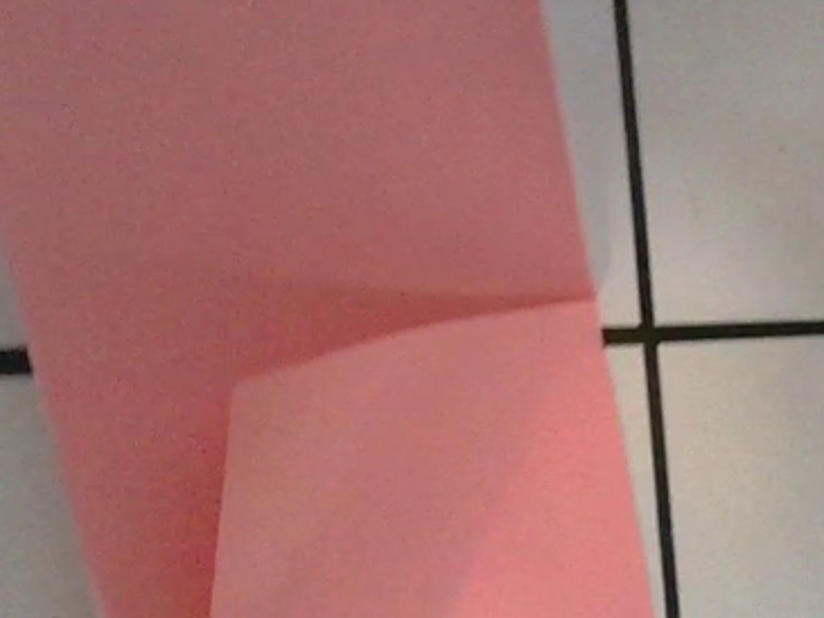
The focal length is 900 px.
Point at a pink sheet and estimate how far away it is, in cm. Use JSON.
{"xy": [260, 91], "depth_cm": 13.7}
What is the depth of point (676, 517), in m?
0.180
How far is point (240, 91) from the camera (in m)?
0.135
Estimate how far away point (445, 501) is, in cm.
15.2
